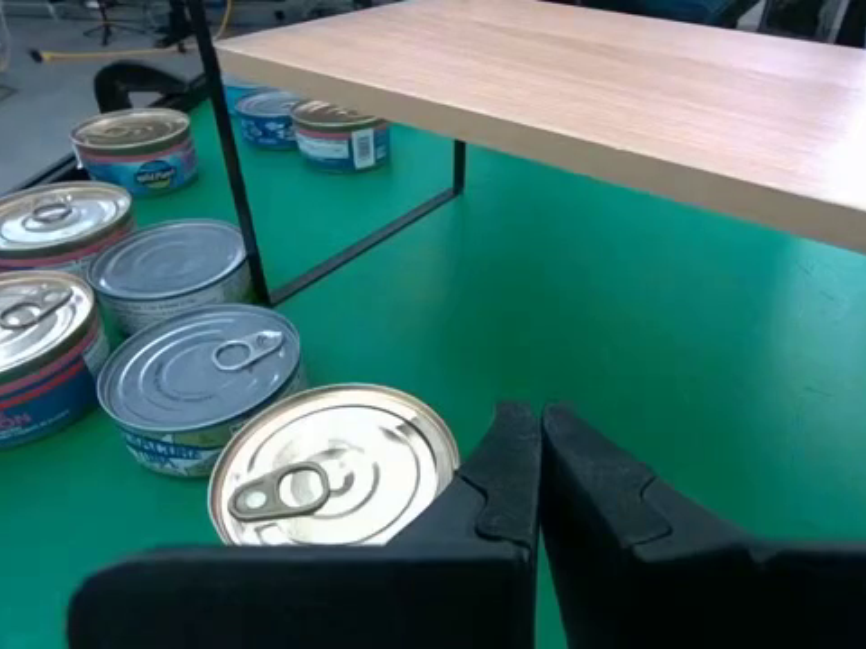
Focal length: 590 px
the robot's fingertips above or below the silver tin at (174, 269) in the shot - Below
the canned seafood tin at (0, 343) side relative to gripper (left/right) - Left
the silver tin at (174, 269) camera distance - 336 millimeters
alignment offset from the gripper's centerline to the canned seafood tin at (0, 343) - 236 millimeters to the left, then 43 millimeters down
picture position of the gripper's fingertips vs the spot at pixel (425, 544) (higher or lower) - Higher
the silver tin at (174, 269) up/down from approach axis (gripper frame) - 26 millimeters down
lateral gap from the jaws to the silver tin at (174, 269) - 187 millimeters to the left
